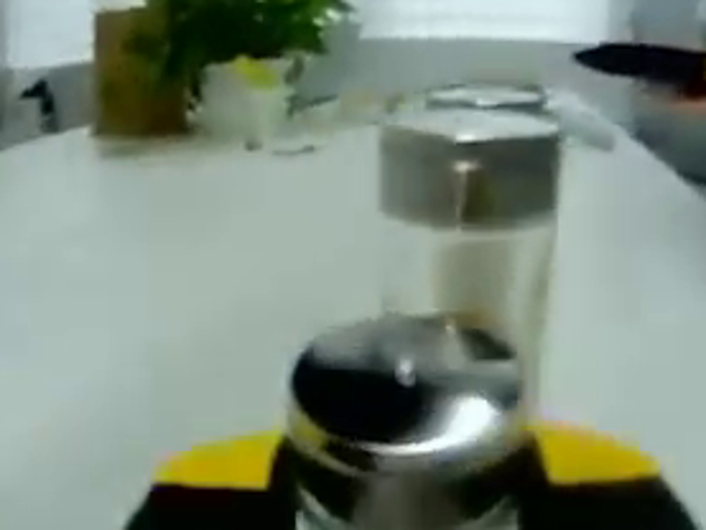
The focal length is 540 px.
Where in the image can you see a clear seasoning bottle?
[409,424]

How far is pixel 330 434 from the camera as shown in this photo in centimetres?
8.6

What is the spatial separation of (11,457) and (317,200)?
0.386 metres

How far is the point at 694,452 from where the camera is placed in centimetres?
16.9

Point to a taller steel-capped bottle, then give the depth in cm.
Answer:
[470, 233], 14.2 cm

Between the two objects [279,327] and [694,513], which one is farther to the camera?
[279,327]

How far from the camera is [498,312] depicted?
6.00 inches

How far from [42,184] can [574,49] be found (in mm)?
2127

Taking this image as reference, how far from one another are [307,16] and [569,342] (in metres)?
0.802

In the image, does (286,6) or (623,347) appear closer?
(623,347)

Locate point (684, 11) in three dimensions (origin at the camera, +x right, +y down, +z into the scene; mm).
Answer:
(1261, -949, 1576)

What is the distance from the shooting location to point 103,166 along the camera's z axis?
733mm

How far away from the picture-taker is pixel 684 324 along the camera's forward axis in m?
0.257

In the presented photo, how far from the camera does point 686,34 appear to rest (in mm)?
1612

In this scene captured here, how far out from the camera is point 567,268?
0.343m

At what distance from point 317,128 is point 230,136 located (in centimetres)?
16.4

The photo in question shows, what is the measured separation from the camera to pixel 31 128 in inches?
97.49

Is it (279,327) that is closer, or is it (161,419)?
(161,419)

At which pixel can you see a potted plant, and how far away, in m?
(243,14), 0.804 m

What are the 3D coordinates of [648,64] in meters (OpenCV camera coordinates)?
(0.223, -0.148, 0.337)
